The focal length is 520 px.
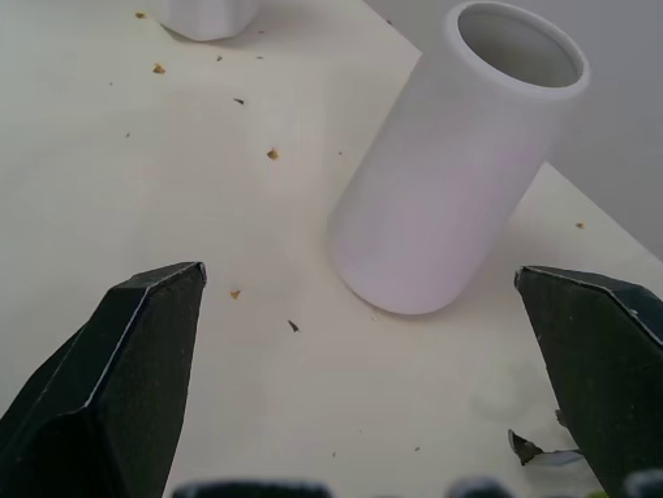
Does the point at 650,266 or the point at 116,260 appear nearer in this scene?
the point at 116,260

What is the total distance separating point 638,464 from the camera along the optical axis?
0.234 ft

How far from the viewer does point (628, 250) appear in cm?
34.8

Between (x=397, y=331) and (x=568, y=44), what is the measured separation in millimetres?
150

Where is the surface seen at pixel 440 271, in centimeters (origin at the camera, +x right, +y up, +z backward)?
(5.1, -1.0, -24.1)

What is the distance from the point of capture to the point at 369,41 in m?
0.409

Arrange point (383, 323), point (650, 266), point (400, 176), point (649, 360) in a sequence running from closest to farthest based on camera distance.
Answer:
point (649, 360) → point (400, 176) → point (383, 323) → point (650, 266)

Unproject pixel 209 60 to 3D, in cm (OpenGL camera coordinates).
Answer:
(-8.4, 12.9, -34.5)

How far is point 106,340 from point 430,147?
15.8 centimetres

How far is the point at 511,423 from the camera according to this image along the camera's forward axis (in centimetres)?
25.2

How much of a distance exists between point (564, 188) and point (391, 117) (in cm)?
20.2

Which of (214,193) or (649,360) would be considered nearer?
(649,360)

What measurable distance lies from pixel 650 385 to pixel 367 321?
0.196m

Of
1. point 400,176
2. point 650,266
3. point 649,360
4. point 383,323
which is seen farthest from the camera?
point 650,266

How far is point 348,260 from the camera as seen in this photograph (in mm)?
260

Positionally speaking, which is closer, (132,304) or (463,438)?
(132,304)

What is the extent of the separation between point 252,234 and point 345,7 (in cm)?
25.5

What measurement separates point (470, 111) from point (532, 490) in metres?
0.171

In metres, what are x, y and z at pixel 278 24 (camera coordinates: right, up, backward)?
(-0.041, 0.174, -0.390)

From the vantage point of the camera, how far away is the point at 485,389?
0.848ft

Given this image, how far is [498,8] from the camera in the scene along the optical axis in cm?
19.9

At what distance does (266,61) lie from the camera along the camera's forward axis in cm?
36.1

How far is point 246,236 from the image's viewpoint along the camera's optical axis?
273 millimetres
